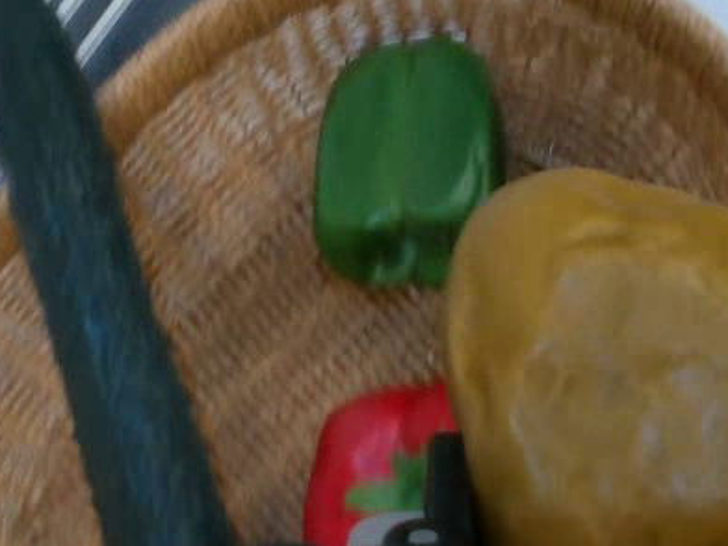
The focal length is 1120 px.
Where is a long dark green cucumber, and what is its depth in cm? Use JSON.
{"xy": [90, 314], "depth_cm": 35.8}
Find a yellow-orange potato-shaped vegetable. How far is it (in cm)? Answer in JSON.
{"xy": [621, 405], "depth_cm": 15.1}
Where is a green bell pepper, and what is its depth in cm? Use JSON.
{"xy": [407, 160], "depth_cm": 37.6}
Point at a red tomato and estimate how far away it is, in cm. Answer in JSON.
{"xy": [366, 461], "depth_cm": 34.3}
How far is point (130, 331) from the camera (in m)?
0.361
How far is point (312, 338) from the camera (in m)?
0.431
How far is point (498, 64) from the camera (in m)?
0.427
